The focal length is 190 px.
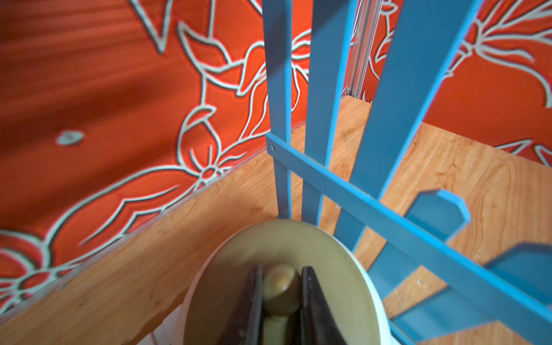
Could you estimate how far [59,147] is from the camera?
0.625 feet

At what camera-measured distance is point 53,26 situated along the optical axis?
0.160 m

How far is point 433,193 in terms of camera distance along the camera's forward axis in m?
0.098

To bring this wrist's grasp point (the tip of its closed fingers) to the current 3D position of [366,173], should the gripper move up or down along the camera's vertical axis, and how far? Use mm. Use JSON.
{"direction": "up", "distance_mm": 47}

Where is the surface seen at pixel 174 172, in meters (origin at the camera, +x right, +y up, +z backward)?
(-0.158, -0.008, -0.291)

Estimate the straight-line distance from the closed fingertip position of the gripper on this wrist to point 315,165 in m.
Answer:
0.071

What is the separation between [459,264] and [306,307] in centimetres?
8.4

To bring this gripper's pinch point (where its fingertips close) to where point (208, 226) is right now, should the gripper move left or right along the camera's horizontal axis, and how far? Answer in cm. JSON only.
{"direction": "left", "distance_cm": 9.8}

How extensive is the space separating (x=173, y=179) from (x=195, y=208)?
0.054 meters

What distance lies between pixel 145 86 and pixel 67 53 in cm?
6.1

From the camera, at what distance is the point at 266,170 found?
0.340 meters

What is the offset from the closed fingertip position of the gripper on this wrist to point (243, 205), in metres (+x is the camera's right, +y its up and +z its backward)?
(-0.055, -0.004, -0.198)

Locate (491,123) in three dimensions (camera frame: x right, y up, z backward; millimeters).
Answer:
(454, 86, -413)

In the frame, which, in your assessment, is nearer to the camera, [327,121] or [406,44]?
[406,44]

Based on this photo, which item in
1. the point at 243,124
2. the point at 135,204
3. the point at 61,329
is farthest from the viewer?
the point at 243,124

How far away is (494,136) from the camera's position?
0.418m

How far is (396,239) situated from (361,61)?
0.525 meters

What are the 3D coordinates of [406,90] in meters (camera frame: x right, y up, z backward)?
(0.053, 0.030, -0.081)

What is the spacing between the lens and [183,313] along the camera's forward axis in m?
0.088

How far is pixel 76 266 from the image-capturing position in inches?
9.35

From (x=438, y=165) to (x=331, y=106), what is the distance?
13.40 inches

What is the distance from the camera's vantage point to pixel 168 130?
0.851ft

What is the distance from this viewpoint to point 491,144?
0.427m

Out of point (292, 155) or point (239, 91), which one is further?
point (239, 91)

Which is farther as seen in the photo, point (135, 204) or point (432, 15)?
point (135, 204)

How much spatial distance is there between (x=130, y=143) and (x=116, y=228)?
0.114 meters

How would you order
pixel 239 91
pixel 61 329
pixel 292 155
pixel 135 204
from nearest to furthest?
pixel 292 155, pixel 61 329, pixel 135 204, pixel 239 91
